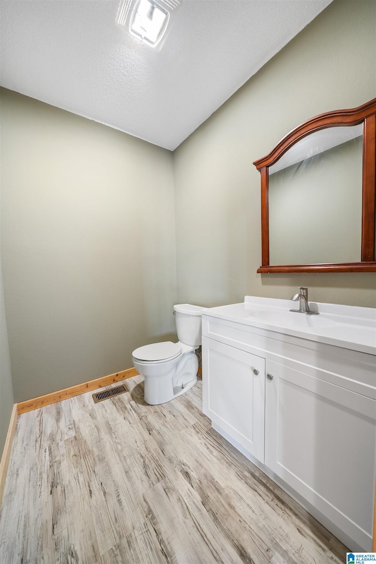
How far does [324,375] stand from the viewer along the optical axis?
82 centimetres

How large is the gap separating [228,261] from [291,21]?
151 cm

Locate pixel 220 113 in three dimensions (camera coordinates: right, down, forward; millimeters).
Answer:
(283, -1489, 1835)

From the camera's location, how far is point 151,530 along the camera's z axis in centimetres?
92

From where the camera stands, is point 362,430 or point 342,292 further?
point 342,292

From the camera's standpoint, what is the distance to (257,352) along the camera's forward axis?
1.09m

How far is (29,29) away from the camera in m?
1.23

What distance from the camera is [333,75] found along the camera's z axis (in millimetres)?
1144

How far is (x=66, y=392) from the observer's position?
1893 millimetres

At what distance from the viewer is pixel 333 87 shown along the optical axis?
45.2 inches

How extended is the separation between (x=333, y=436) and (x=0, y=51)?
2784mm

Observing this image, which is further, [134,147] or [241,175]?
[134,147]

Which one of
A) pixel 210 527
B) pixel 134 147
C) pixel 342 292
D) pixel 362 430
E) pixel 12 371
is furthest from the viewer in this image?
pixel 134 147

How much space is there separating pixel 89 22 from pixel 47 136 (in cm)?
87

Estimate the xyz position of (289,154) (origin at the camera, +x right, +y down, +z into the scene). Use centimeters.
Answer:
(66, -83, 136)

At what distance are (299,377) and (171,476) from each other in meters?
0.91

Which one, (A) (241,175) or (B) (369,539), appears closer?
(B) (369,539)

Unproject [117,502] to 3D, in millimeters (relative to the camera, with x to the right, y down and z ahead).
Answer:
(-352, 1102, 1039)

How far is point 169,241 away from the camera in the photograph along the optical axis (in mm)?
2518

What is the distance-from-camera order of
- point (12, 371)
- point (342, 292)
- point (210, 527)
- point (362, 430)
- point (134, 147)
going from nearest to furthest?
point (362, 430) → point (210, 527) → point (342, 292) → point (12, 371) → point (134, 147)

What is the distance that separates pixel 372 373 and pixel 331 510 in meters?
0.61

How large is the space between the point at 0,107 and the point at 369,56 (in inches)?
94.6

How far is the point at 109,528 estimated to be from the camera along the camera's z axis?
932 millimetres
